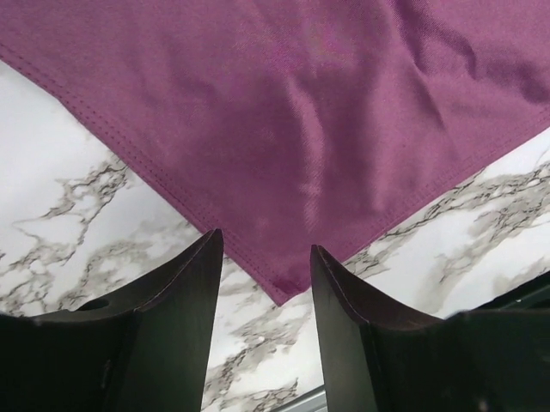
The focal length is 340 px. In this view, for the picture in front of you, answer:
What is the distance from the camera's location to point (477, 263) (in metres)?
0.221

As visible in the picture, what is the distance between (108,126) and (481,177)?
0.685ft

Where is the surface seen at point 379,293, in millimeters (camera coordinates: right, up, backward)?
(27, -22, -89)

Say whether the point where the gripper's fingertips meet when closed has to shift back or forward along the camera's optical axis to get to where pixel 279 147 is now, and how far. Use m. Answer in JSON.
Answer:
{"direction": "forward", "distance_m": 0.032}

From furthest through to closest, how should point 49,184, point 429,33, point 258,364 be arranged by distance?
point 258,364 > point 49,184 > point 429,33

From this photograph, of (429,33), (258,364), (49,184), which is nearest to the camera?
(429,33)

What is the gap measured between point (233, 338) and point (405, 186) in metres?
0.158

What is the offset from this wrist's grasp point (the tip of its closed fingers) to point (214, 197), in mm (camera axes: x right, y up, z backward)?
(-30, 26, -44)

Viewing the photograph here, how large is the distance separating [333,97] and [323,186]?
4.9cm

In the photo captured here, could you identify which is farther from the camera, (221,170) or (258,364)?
(258,364)

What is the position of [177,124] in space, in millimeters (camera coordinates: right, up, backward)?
(-52, 45, -174)

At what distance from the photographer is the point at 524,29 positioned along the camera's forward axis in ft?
0.525

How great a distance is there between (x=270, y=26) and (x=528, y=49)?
0.128m

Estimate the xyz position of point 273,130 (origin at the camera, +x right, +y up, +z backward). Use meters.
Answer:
(-0.002, 0.042, -0.176)

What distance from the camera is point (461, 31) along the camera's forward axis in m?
0.159

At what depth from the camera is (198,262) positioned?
0.116m

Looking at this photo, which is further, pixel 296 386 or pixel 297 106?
pixel 296 386

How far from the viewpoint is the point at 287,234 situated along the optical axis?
206 mm

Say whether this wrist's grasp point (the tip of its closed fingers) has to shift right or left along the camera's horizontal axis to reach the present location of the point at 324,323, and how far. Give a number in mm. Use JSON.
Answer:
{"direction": "right", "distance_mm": 20}

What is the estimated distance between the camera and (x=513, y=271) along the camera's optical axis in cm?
22.6

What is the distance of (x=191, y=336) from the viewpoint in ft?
0.322

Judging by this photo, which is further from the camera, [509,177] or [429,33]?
[509,177]

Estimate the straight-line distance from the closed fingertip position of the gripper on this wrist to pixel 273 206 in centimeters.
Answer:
5.2

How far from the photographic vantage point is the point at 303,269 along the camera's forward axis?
0.217 meters

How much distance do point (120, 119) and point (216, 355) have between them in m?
0.177

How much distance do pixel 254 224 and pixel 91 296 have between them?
0.399ft

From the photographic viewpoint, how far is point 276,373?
261mm
